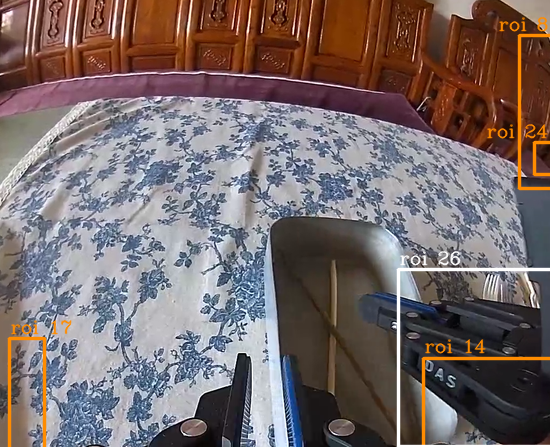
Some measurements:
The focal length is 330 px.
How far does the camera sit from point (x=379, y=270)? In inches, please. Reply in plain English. The z-distance from the camera to point (x=379, y=270) is 12.6 in.
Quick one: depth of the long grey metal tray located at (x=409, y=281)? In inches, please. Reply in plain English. From the viewpoint of this photo, the long grey metal tray located at (x=409, y=281) is 10.4 in away.
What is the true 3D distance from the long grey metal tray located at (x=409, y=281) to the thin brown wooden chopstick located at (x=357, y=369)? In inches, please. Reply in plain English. The real-world distance between the long grey metal tray located at (x=409, y=281) and the thin brown wooden chopstick located at (x=357, y=369) is approximately 3.4 in.
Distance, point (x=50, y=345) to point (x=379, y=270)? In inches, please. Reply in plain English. From point (x=50, y=345) to point (x=379, y=270) it is 12.6 in.
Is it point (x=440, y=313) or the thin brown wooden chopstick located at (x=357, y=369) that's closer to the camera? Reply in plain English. Comparing how far point (x=440, y=313) and the thin brown wooden chopstick located at (x=357, y=369) are from the camera, the nearer is point (x=440, y=313).
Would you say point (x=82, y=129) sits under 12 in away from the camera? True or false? false
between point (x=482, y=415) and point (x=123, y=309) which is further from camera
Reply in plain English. In this photo, of point (x=482, y=415) and point (x=123, y=309), the more distant one is point (x=123, y=309).
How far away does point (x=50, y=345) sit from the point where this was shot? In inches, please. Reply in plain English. Point (x=50, y=345) sits 8.6 in from the camera.
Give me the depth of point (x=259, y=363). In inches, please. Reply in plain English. The depth of point (x=259, y=363) is 9.5 in.
